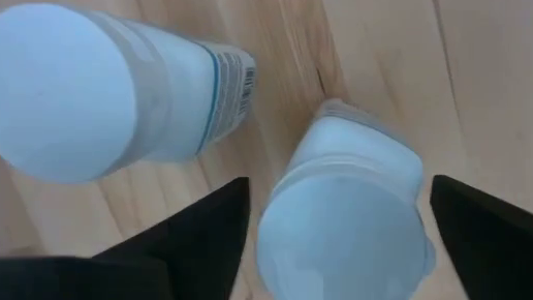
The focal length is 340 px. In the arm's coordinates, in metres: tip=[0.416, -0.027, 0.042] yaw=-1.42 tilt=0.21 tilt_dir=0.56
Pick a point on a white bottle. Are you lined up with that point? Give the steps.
White bottle: at (346, 255)
Where the gripper would land: (340, 192)
Offset right in the picture ≈ 0.002 m
Offset up in the picture ≈ -0.001 m
Picture right, in the arm's axes = (cos(yaw), sin(yaw)) = (cos(-1.42), sin(-1.42)) = (0.150, -0.989)
Picture up, in the arm's axes = (-sin(yaw), cos(yaw)) = (0.989, 0.150)
Move = offset right × picture right + offset up × picture up = 0.002 × (0.150, -0.989) + (-0.001) × (0.989, 0.150) = (-0.001, -0.002) m
New position = tip + move = (0.416, -0.027) + (-0.001, -0.002) = (0.415, -0.029) m
Distance to move = √((-0.001)² + (-0.002)²) = 0.002 m
Lined up (within 0.02 m)? 0.002 < 0.02, so yes
